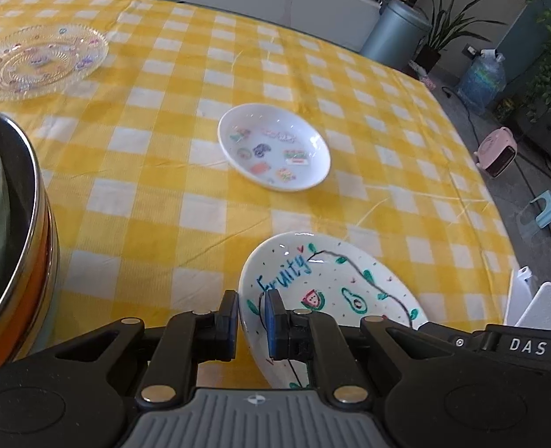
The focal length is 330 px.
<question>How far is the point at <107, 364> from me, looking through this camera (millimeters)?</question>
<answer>65 millimeters or so.</answer>
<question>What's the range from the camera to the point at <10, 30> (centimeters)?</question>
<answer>Maybe 24.0 centimeters.</answer>
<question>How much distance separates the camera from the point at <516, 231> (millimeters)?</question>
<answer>Looks like 1183 millimeters.</answer>
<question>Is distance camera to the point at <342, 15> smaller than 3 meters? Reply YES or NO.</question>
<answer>YES</answer>
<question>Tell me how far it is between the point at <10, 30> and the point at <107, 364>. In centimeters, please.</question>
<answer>41.8 centimeters or so.</answer>
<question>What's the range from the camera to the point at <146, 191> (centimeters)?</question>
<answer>Approximately 20.1 centimeters.</answer>
